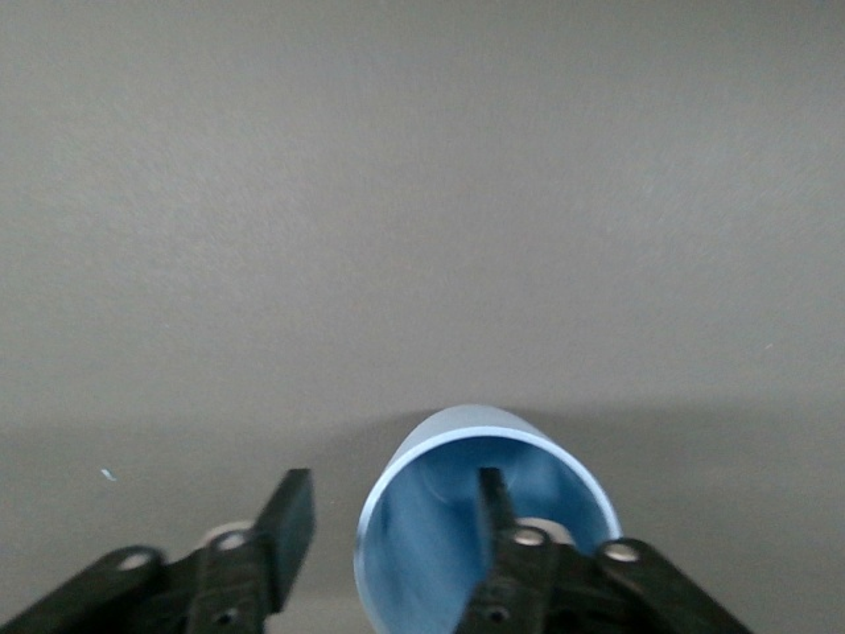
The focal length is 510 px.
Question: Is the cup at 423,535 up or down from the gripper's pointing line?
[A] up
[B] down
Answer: B

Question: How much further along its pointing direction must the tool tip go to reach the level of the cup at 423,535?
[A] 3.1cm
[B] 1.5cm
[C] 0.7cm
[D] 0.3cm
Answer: A

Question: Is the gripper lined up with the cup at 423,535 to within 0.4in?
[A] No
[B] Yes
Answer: A

